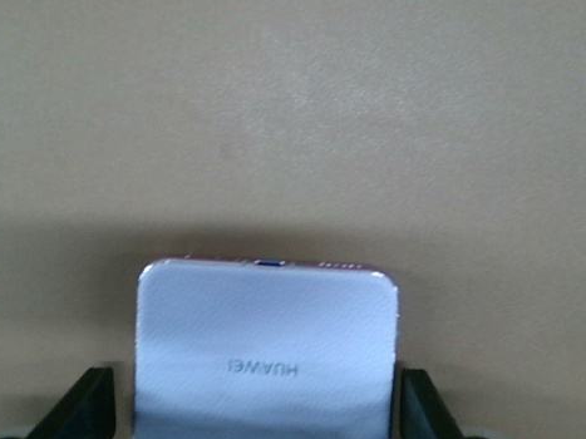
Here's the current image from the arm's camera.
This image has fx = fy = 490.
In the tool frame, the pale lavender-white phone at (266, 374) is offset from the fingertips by 0.4 centimeters to the right, 1.5 centimeters up and 2.7 centimeters back.
